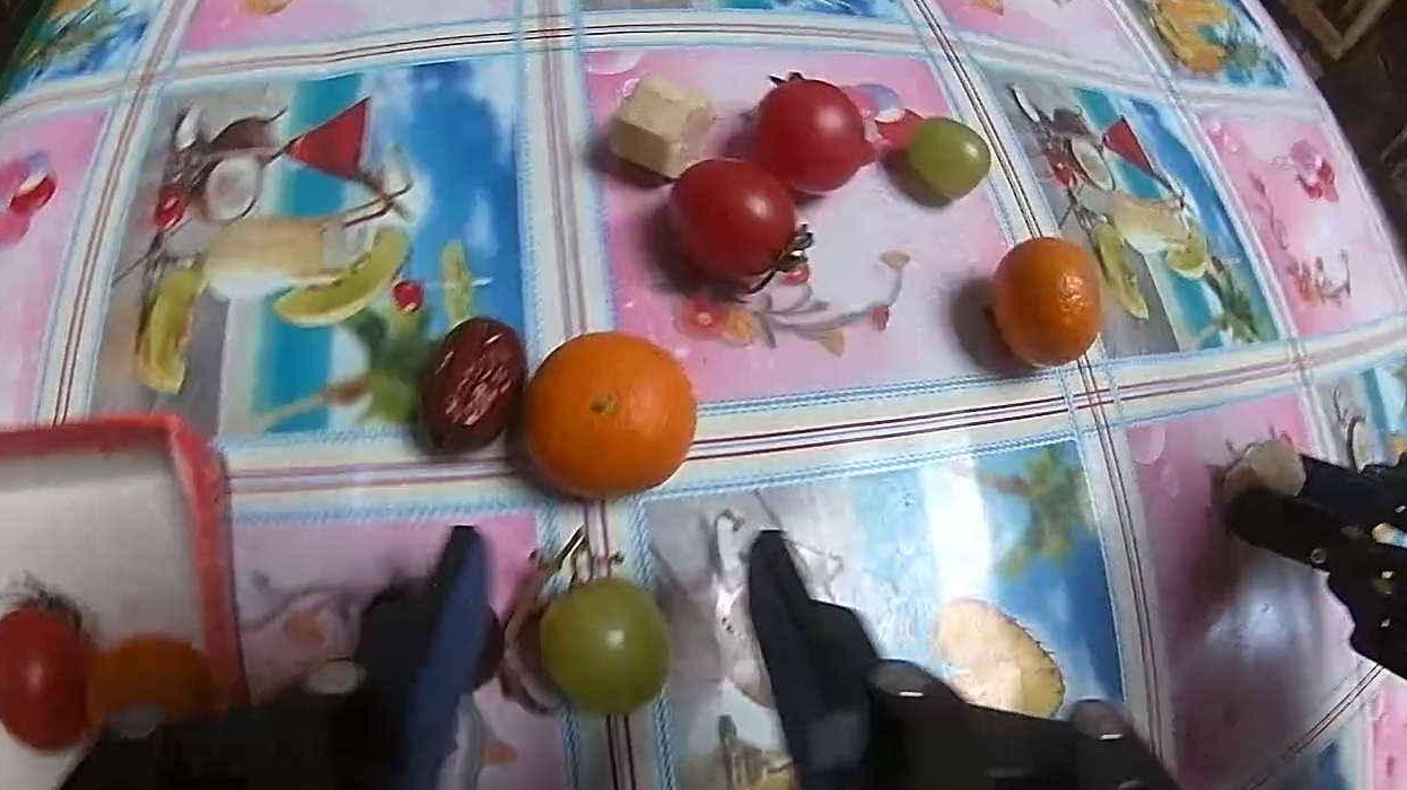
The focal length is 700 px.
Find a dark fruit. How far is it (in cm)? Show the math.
Location: (471, 388)
Endpoints: (442, 449), (504, 325)
Size in pixels = sqrt((504 - 442)**2 + (449 - 325)**2) = 139 px
True size ~ 3.0 cm
Distance from the camera = focal length * true size / size in pixels = 700 * 3.0 / 139 = 15.1 cm
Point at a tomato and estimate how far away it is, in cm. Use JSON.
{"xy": [810, 139], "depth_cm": 16.6}
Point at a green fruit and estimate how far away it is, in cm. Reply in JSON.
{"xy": [603, 638], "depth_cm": 11.9}
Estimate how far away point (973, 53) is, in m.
0.22
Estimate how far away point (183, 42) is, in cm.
19.5
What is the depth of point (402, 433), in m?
0.15
